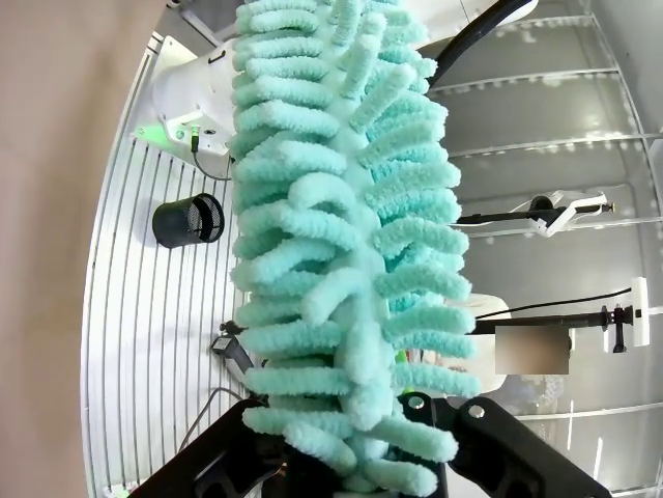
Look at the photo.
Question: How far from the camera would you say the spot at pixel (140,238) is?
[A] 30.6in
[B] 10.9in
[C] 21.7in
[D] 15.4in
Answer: [C]

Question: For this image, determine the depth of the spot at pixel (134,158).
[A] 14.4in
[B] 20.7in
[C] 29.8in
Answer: [B]

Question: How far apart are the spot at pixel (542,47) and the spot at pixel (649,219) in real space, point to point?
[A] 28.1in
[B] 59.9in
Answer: [B]

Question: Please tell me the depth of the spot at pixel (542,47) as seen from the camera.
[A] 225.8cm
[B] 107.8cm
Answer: [A]

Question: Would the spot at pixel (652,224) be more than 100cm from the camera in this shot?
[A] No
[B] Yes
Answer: [B]

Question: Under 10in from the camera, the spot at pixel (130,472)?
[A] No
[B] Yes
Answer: [A]

